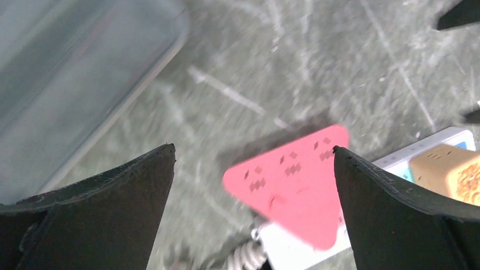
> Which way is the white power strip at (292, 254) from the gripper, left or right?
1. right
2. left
1
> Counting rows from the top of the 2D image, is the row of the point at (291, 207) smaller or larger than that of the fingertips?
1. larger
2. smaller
1
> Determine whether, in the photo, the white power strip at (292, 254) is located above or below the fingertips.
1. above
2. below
2
